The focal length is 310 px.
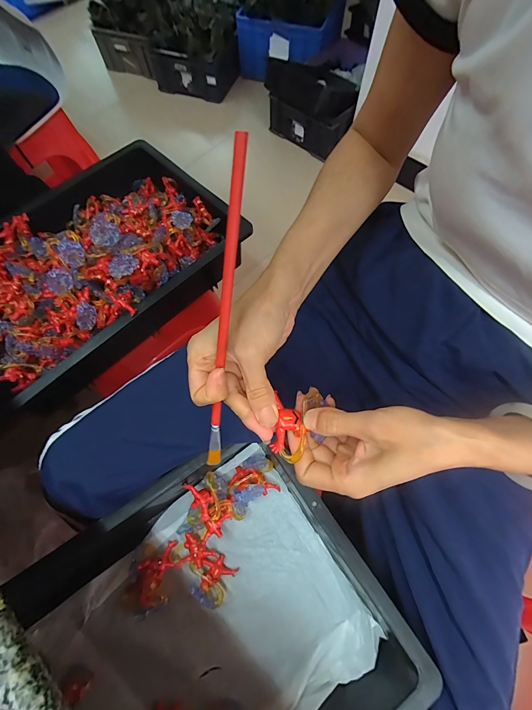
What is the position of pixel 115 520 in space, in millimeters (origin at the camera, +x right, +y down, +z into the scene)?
(-166, 182, 345)

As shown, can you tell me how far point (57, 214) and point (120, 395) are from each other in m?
0.45

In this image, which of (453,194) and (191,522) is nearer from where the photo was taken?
(453,194)

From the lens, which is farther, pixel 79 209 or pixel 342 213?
pixel 79 209

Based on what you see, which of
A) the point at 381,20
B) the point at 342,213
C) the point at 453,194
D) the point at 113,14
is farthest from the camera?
the point at 113,14

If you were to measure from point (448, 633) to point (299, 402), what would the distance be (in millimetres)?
302

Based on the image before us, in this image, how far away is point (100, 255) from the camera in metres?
0.45

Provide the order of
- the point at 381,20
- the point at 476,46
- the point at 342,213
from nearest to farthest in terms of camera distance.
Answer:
1. the point at 476,46
2. the point at 342,213
3. the point at 381,20

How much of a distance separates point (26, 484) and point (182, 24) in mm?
1983

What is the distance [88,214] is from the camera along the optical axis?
1.869 feet

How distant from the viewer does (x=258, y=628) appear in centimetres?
37.8

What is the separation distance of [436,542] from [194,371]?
337mm

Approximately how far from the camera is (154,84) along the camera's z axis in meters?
1.72

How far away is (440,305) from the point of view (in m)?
0.29

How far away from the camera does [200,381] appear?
24.7 centimetres

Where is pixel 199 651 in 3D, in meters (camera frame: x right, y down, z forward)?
(-0.078, 0.347, 0.368)

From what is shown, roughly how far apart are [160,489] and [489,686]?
38.8 cm

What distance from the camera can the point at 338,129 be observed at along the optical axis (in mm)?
1312

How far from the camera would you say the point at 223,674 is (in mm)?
359

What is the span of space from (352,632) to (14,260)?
73.0cm

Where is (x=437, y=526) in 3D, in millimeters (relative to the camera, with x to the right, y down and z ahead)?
(196, 196, 359)

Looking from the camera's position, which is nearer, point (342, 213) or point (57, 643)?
point (342, 213)

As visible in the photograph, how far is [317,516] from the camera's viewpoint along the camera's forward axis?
0.35m
